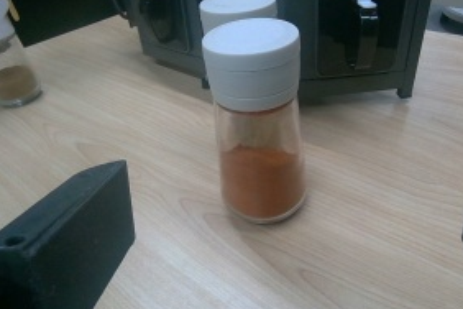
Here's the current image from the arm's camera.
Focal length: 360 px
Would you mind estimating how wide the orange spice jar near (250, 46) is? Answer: 5.7 cm.
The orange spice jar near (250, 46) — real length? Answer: 15.2 cm.
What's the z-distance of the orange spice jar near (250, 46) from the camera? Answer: 21.2 cm.
